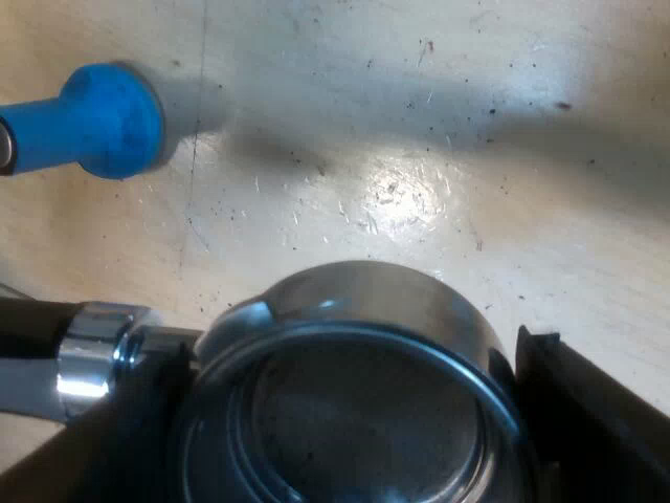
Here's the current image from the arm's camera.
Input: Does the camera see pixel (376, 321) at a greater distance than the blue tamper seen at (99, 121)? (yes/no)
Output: No.
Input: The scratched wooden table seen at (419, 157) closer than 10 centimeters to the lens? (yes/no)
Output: No.
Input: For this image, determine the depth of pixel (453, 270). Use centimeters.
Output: Roughly 25.8 centimeters.
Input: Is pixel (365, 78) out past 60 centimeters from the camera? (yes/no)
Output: No.
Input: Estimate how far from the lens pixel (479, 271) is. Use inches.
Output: That's 10.0 inches.
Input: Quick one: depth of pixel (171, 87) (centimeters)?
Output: It's 27.9 centimeters away.
